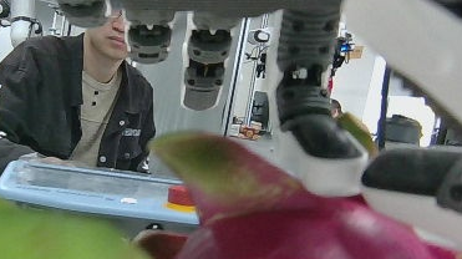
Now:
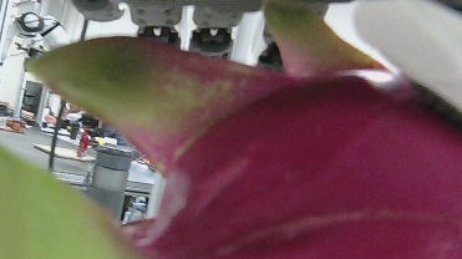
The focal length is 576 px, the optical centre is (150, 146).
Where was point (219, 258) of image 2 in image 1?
moved
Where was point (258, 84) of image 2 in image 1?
moved
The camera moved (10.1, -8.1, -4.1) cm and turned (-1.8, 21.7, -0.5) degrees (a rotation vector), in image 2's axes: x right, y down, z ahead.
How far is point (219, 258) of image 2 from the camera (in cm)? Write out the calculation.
In image 1: it moved, so can't triangulate
Depth ≈ 8.9 cm
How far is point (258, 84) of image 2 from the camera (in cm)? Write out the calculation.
In image 1: it moved, so can't triangulate
Depth ≈ 9.9 cm
